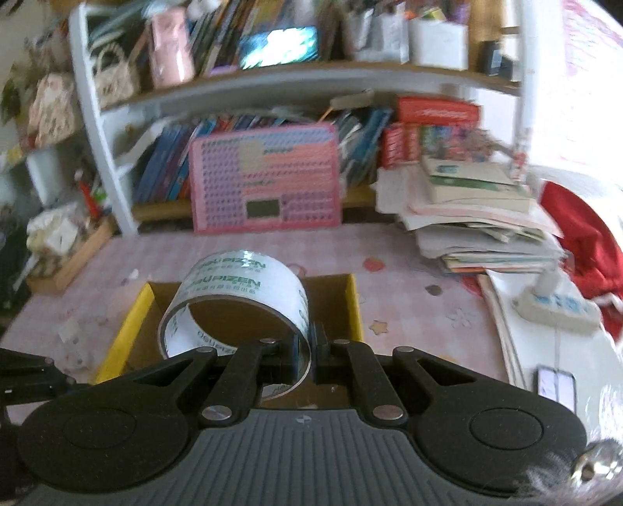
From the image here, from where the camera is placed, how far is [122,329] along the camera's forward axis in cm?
25.5

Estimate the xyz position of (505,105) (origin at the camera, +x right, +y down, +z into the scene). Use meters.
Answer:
(0.617, -0.463, 0.620)

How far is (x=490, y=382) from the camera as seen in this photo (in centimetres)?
6.0

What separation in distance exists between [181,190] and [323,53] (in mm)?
467

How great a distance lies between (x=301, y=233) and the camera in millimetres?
592

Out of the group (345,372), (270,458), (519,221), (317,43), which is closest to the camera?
(270,458)

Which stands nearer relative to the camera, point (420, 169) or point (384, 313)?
point (384, 313)

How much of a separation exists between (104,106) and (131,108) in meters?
0.121

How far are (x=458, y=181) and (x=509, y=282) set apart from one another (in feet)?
0.649

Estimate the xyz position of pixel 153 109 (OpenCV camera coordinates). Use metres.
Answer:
(-0.451, -0.457, 0.722)

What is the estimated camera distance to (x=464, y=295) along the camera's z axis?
410 mm

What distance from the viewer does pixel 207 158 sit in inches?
22.80

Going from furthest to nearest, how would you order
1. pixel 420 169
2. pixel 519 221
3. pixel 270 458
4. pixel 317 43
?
1. pixel 420 169
2. pixel 317 43
3. pixel 519 221
4. pixel 270 458

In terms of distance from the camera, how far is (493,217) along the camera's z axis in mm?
392

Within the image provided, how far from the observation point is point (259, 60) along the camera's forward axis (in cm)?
45.9

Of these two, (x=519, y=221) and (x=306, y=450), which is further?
(x=519, y=221)

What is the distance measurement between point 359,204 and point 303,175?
13.6 cm

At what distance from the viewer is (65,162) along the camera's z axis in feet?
2.533

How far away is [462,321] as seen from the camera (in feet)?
1.213

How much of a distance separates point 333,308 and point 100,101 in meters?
0.661

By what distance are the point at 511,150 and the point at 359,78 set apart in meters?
0.406

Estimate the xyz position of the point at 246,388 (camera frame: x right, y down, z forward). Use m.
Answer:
(-0.014, 0.033, 0.067)

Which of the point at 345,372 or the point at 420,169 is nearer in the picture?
the point at 345,372
